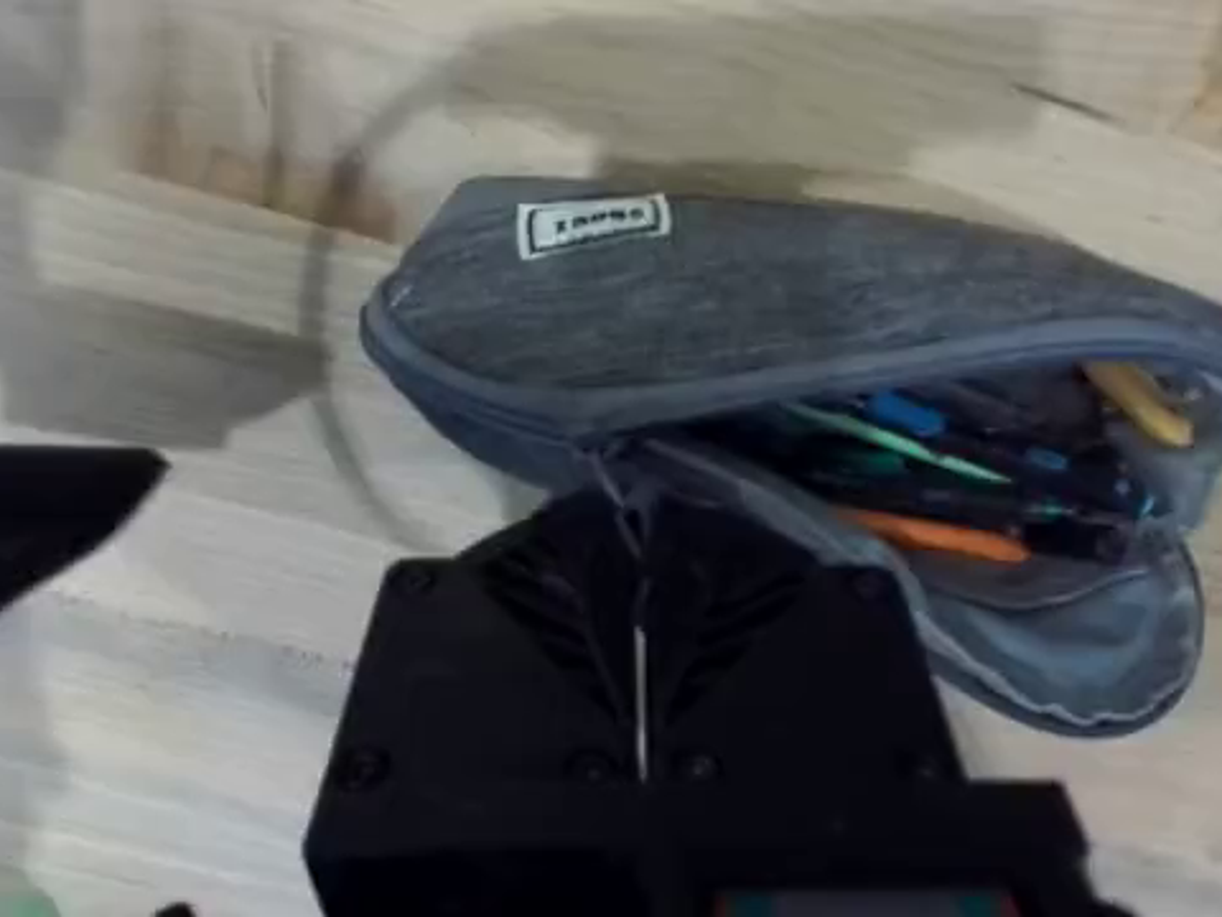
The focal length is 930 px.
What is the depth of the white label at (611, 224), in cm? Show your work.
Real span ≈ 3.8 cm
Edges: (517, 232), (671, 219)
Apparent span = √((671 - 517)² + (232 - 219)²) = 155 px
Depth = focal length · real span / apparent span = 930 · 3.8 / 155 = 22.8 cm
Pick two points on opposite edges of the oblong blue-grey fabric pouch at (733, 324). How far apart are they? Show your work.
Real span ≈ 22.5 cm
Edges: (456, 191), (1185, 543)
Apparent span = √((1185 - 456)² + (543 - 191)²) = 810 px
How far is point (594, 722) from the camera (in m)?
0.114
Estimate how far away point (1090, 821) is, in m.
0.335
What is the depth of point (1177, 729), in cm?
32.5
